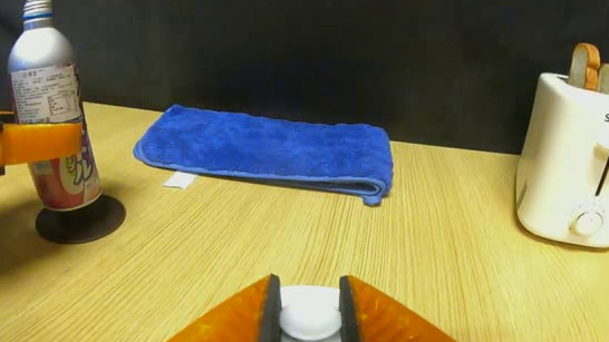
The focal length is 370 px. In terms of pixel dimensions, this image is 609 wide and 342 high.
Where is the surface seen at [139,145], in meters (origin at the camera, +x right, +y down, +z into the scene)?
(-0.217, -0.034, 0.434)

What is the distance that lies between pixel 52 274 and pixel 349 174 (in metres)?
0.31

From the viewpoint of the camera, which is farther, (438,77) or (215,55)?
(215,55)

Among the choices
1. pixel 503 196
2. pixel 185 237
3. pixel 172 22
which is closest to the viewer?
pixel 185 237

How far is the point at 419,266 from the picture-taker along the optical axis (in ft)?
0.86

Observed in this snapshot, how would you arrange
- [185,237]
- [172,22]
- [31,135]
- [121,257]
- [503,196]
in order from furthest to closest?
[172,22]
[503,196]
[185,237]
[121,257]
[31,135]

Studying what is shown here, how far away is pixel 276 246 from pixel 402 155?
0.902 ft

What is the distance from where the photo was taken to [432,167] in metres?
0.45

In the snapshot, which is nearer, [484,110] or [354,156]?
[354,156]

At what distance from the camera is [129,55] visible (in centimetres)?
57.6

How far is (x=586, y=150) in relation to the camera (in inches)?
8.97

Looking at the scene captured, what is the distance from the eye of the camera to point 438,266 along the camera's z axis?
10.32 inches

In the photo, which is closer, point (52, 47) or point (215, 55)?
point (52, 47)

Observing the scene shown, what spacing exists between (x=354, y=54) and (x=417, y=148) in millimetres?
184

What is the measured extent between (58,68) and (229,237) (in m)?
0.20

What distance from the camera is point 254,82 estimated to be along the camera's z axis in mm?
539

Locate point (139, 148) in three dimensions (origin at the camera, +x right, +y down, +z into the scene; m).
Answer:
(-0.214, -0.028, 0.429)

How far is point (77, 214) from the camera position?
0.29m

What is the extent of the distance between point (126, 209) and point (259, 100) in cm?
31.3

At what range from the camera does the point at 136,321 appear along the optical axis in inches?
7.47

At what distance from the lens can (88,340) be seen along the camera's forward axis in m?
0.17

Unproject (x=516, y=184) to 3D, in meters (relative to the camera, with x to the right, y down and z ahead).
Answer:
(0.254, 0.025, 0.375)

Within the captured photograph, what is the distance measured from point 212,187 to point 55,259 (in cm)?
19.0
